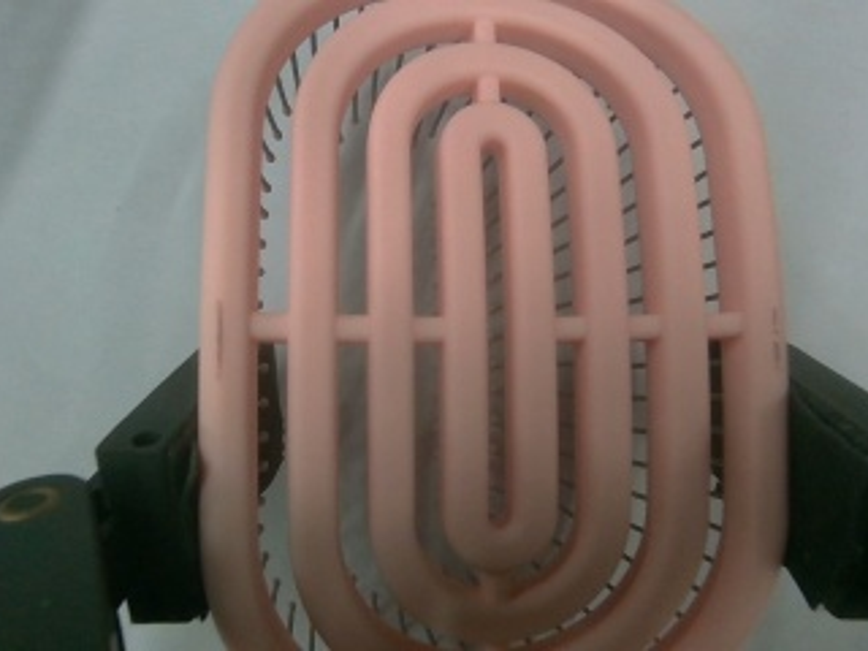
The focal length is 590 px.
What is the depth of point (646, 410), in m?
0.069
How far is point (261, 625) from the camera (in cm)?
6.3
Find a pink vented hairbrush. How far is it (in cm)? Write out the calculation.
Pixel: (465, 370)
Opposite edges: (202, 325), (782, 325)
Span in pixels = 782 - 202 = 580 px
Actual span: about 6.4 cm
Depth = focal length * actual span / span in pixels = 590 * 6.4 / 580 = 6.5 cm
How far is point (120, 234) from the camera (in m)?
0.108
